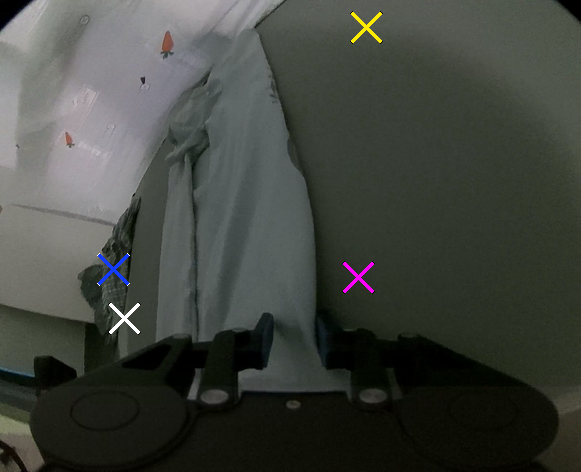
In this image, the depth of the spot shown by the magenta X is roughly 152 mm.
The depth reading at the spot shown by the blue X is 597 mm.
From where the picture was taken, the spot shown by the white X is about 573 mm away.
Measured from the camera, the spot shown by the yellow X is 204 mm away.
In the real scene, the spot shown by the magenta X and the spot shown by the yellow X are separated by 258 mm, point to point.
